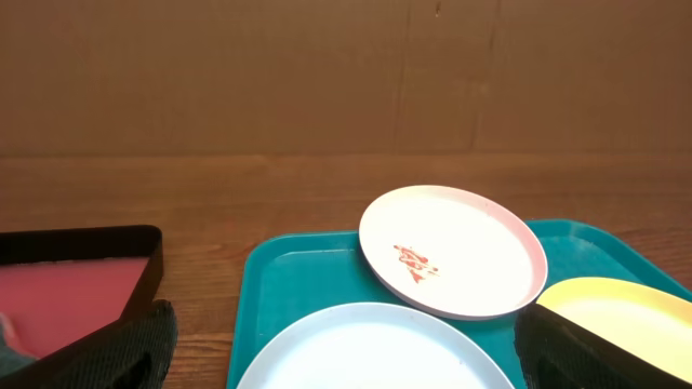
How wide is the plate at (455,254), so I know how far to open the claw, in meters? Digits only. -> 0.18
